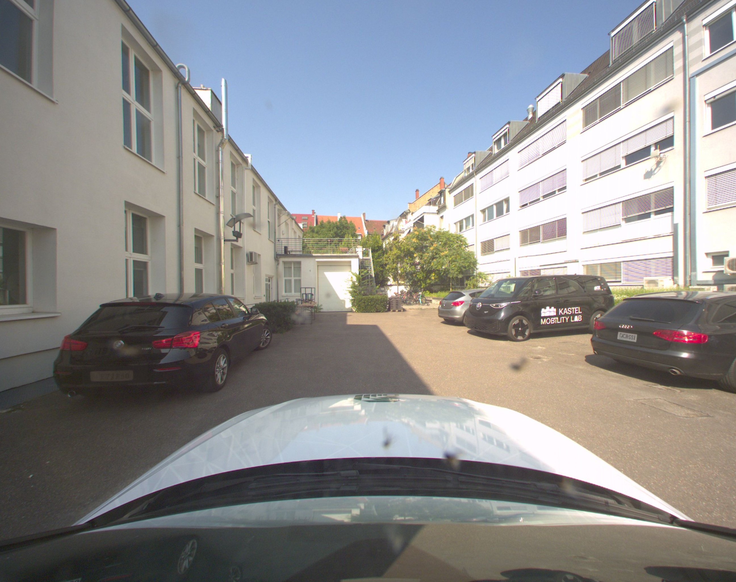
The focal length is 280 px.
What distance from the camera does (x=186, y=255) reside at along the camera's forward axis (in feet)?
28.1

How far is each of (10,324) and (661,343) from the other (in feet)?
31.9

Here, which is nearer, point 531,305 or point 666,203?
point 531,305

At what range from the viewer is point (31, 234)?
185 inches

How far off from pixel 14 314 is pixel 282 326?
232 inches

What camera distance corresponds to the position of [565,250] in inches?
690

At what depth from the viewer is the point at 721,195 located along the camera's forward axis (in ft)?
35.4

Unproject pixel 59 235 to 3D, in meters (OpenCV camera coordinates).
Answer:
(-5.48, -0.93, 4.80)

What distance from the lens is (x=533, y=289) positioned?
802cm

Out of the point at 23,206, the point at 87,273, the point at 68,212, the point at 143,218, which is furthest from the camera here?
the point at 143,218

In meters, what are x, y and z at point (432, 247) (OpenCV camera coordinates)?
(5.43, -3.77, 25.40)

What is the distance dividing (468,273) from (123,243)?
2756 centimetres

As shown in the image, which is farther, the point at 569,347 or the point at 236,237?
the point at 236,237

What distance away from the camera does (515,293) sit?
7989 millimetres

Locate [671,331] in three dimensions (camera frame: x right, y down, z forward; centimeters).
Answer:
(491, 68, 452)

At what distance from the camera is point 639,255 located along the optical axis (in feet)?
44.4

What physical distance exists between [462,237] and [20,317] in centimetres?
2674

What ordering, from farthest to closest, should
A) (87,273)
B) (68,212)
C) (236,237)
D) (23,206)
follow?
1. (236,237)
2. (87,273)
3. (68,212)
4. (23,206)

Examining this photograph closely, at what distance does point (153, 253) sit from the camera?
7.52 m

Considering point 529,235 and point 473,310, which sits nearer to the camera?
point 473,310

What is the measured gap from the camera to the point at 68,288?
492cm

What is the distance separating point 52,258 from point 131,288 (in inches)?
82.7

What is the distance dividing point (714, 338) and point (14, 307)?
34.8ft
